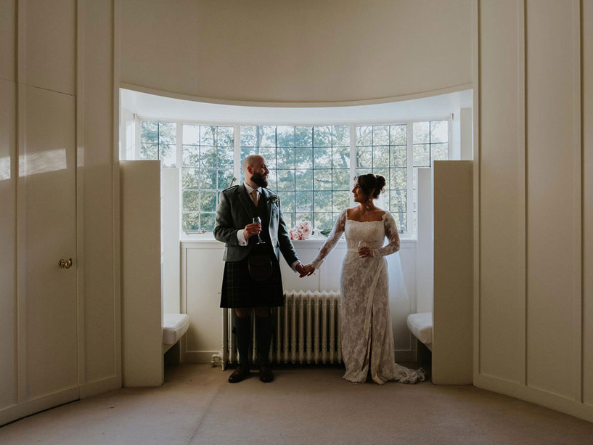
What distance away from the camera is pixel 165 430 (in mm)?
2569

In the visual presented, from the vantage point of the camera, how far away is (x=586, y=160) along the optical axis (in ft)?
8.61

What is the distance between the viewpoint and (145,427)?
103 inches

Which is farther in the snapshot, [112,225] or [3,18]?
[112,225]

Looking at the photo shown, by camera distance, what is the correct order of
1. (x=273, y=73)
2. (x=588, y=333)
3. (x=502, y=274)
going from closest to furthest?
(x=588, y=333) → (x=502, y=274) → (x=273, y=73)

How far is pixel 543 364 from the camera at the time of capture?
2877mm

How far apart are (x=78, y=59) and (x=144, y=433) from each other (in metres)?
2.60

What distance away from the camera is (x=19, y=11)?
8.96 ft

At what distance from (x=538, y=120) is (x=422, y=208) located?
4.15 feet

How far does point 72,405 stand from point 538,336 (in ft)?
10.9

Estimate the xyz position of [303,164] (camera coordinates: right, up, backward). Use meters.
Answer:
(0.08, 0.62, -4.48)

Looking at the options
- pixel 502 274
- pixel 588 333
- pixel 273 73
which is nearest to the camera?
pixel 588 333

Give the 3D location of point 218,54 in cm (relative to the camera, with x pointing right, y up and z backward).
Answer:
(-72, 154, -383)

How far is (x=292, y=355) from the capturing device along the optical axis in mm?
3721

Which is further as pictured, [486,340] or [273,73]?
[273,73]

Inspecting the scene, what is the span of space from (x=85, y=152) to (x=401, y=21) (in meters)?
2.90

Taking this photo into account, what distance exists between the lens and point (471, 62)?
3366 mm

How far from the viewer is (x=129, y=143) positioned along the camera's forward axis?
4.13 metres

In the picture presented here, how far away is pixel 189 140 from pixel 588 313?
3.74m

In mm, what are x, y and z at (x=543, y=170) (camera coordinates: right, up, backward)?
(1704, 356, -2863)

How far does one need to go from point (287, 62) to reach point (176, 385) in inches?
119

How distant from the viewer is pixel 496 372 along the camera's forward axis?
124 inches

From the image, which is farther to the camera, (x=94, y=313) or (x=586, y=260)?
(x=94, y=313)
